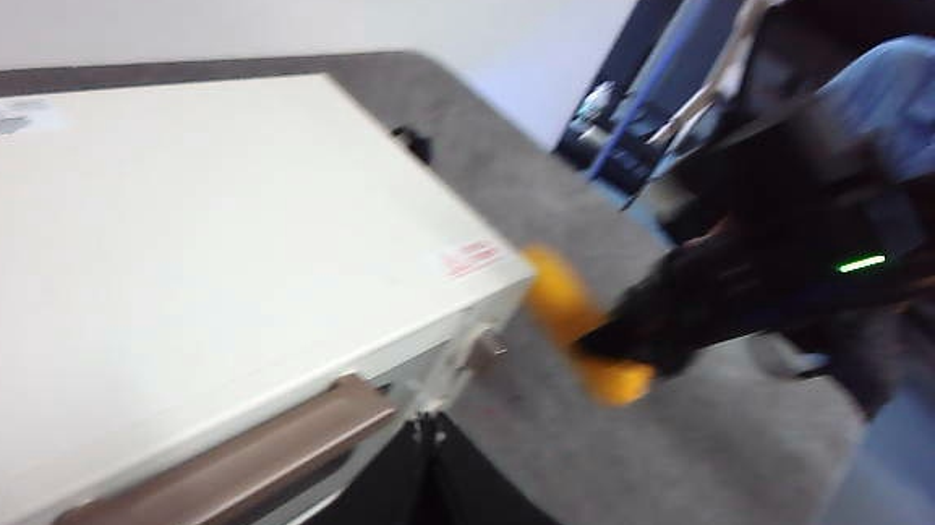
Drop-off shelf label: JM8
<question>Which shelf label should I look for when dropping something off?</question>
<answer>Shelf label JM8</answer>
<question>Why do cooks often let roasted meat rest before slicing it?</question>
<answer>Resting helps the meat keep more of its juices when it is cut.</answer>
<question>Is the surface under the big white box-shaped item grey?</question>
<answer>Yes, the surface under it is grey.</answer>
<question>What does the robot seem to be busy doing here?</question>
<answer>A black robot arm seems to be handling a yellow-orange object next to a white box-shaped item.</answer>
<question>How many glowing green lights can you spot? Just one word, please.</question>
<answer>One</answer>
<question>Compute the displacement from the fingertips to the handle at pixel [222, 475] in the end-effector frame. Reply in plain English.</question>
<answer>The move that takes the tool tip to the handle at pixel [222, 475], in its own frame, is 7.5 cm left, 8.4 cm down and 11.9 cm forward.</answer>
